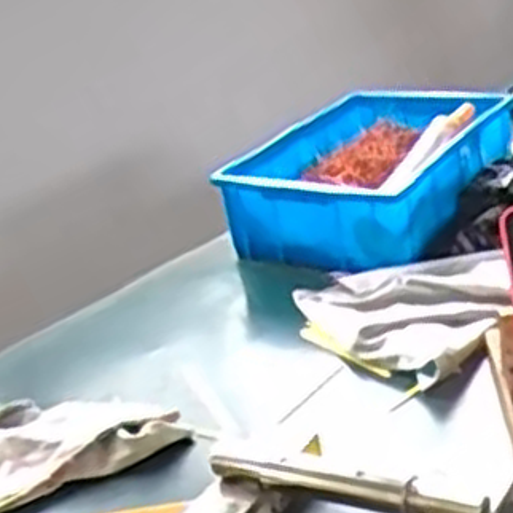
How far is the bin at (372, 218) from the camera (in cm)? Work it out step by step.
Opposite edges: (210, 175), (477, 173)
Actual size: about 26.2 cm
Size in pixels = sqrt((477 - 210)^2 + (175 - 173)^2) = 267 px
Focal length: about 1080 px
Depth = focal length * actual size / size in pixels = 1080 * 26.2 / 267 = 106.0 cm
